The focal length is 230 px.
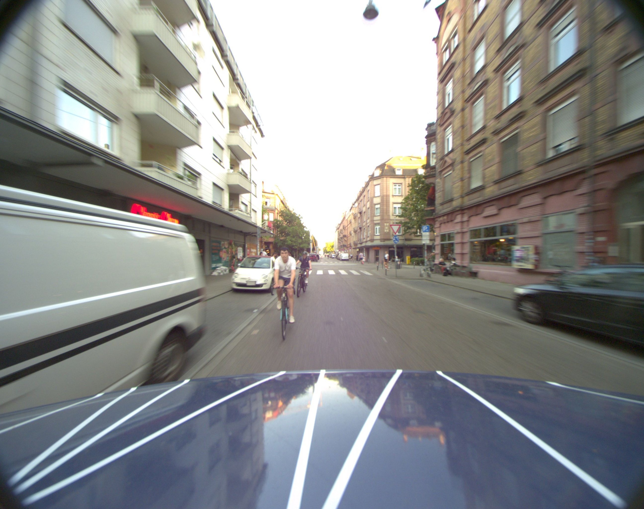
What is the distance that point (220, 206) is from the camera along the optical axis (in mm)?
15081

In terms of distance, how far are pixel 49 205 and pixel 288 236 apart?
40.1 metres

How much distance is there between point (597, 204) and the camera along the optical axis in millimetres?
7501

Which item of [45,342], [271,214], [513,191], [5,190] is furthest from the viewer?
[271,214]

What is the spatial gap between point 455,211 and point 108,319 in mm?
17355

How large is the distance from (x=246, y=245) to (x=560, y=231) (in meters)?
20.4

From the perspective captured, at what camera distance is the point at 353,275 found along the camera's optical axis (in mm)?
18237

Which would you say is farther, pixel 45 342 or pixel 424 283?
pixel 424 283

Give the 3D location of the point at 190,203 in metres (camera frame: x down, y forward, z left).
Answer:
(-2.11, 9.01, 5.26)

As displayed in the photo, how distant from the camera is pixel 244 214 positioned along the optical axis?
17.0m

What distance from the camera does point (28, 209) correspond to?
17.9 feet

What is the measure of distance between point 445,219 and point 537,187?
7.14 metres

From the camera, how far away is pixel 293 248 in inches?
2105

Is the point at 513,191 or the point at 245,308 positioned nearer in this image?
the point at 245,308

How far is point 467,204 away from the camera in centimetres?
1441

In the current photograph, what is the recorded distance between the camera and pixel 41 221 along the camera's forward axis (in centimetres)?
159

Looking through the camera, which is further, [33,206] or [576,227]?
[576,227]

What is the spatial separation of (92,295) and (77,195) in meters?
7.39

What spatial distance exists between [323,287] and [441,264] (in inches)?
383

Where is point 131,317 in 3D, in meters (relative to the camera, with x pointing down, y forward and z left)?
(0.56, 2.12, 1.80)

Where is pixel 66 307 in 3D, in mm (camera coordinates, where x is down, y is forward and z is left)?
(359, 1620, 1839)

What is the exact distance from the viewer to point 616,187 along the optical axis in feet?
23.1

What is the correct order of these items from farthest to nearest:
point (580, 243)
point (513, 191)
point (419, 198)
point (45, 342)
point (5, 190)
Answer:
point (419, 198)
point (513, 191)
point (580, 243)
point (5, 190)
point (45, 342)
